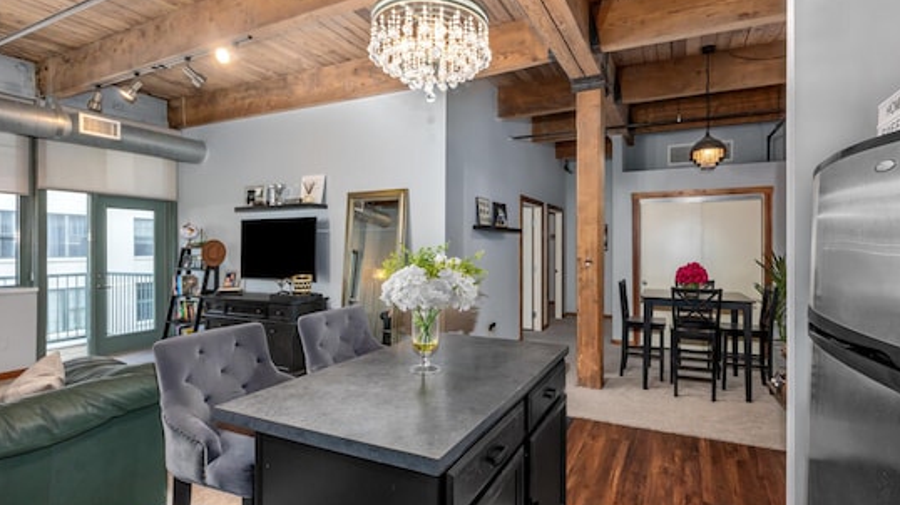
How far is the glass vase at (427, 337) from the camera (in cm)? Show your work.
Endpoints: (426, 309), (426, 372)
Actual size ≈ 25.6 cm
Size in the image = 372 - 309 = 63 px
Focal length ≈ 450 px
Distance from the camera = focal length * actual size / size in the image = 450 * 25.6 / 63 = 182.9 cm
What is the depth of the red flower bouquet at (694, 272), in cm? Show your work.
Endpoints: (674, 276), (708, 276)
Actual size ≈ 33.2 cm
Size in the image = 708 - 674 = 34 px
Distance from the camera = focal length * actual size / size in the image = 450 * 33.2 / 34 = 439.4 cm
